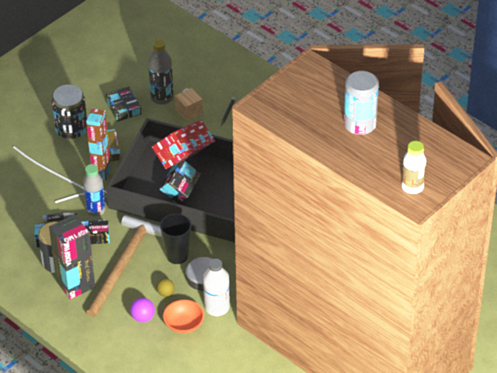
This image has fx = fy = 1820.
The z-distance from the camera to the ball seen at (165, 287) is 430 centimetres.
The range from the camera to the bottle seen at (161, 74) is 470 centimetres.
Looking through the camera, the hammer seen at (123, 259) is about 438 centimetres away.
Measured in 3D, the distance from the bottle seen at (161, 74) to the hammer seen at (123, 259) is 57 centimetres.
